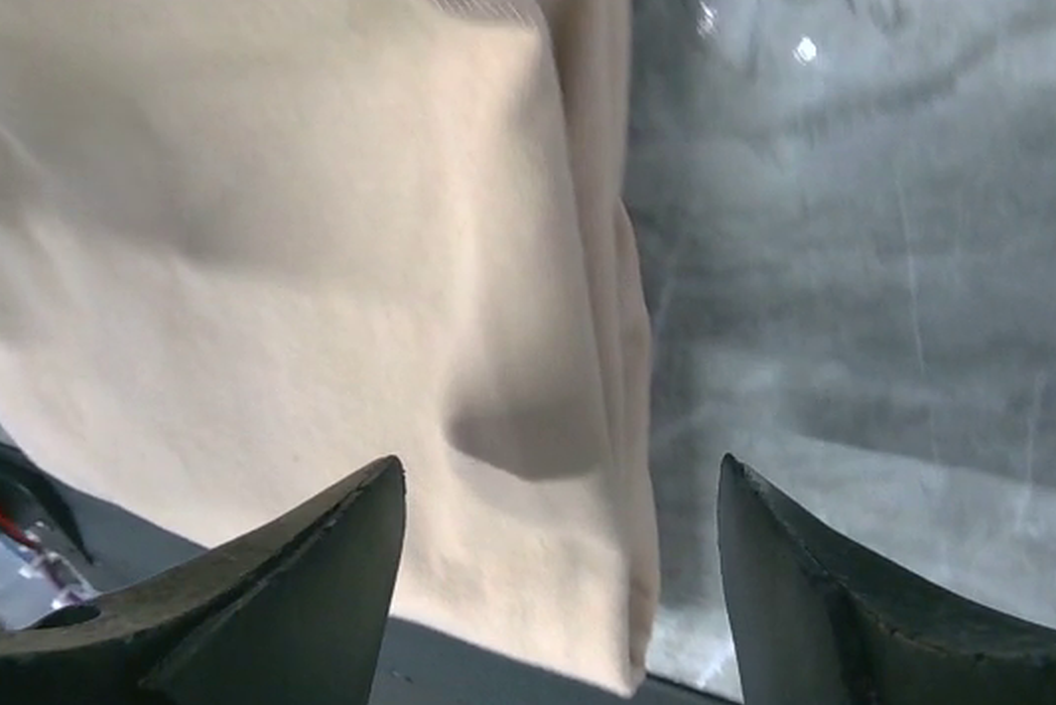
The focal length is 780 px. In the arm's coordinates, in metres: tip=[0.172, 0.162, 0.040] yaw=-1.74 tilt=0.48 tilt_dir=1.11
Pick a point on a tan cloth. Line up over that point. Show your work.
Tan cloth: at (280, 225)
Where the gripper would land: (571, 456)
Gap right in the picture ≈ -0.080 m
Gap up in the picture ≈ 0.023 m
Picture right, in the arm's axes = (cos(yaw), sin(yaw)) = (cos(-1.74), sin(-1.74)) = (-0.168, -0.986)
Picture up, in the arm's axes = (-sin(yaw), cos(yaw)) = (0.986, -0.168)
Move = gap right × picture right + gap up × picture up = -0.080 × (-0.168, -0.986) + 0.023 × (0.986, -0.168) = (0.036, 0.075) m
Target = tip + move = (0.172, 0.162) + (0.036, 0.075) = (0.208, 0.237) m
Distance to move = √(0.036² + 0.075²) = 0.083 m
Lined up already (within 0.02 m)? 0.083 ≥ 0.02, so no
